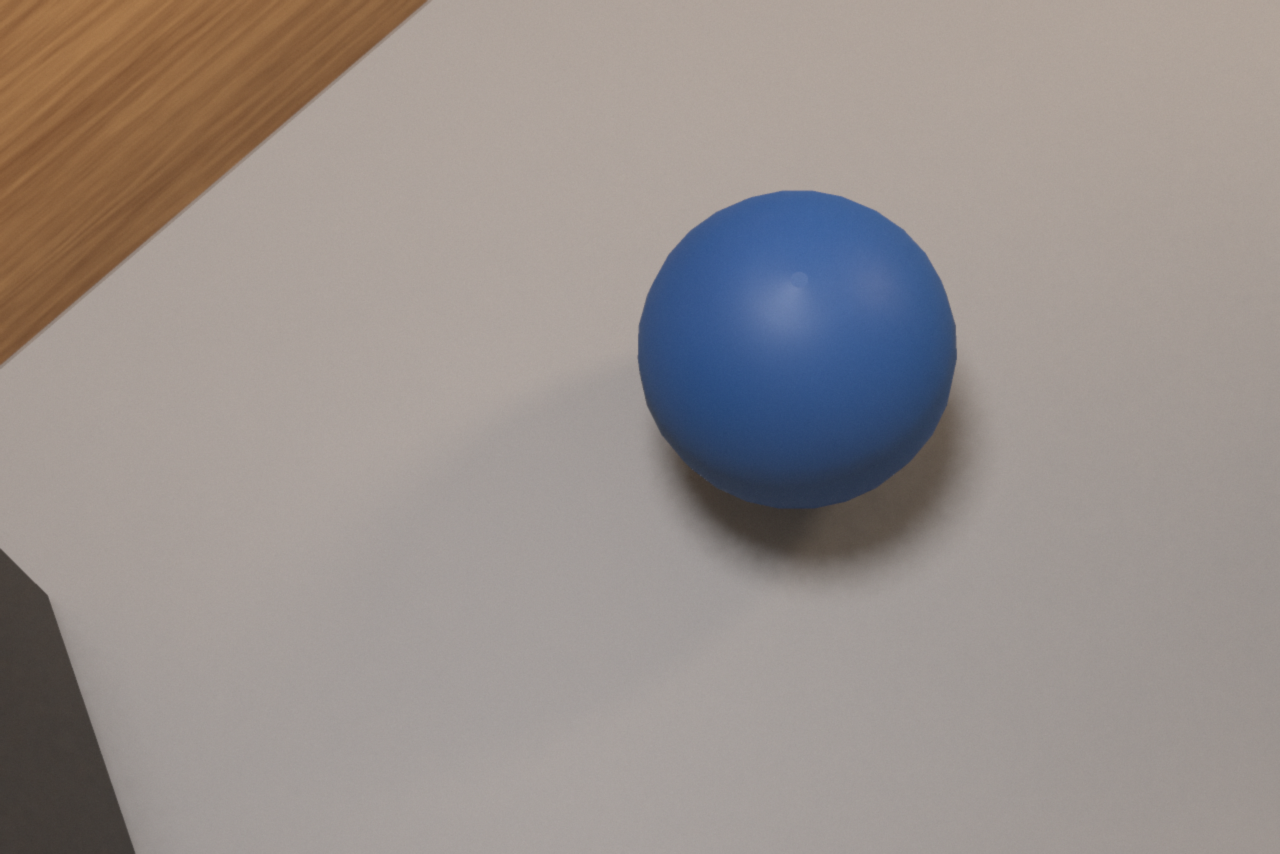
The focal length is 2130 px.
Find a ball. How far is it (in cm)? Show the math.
Position in the image: (797, 349)
Edge pixels: (638, 350), (956, 350)
Size in the image = 956 - 638 = 318 px
Actual size ≈ 6.5 cm
Depth = focal length × actual size / size in the image = 2130 × 6.5 / 318 = 43.5 cm
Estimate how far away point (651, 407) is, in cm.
44.2
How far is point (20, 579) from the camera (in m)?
0.446
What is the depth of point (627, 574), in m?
0.465
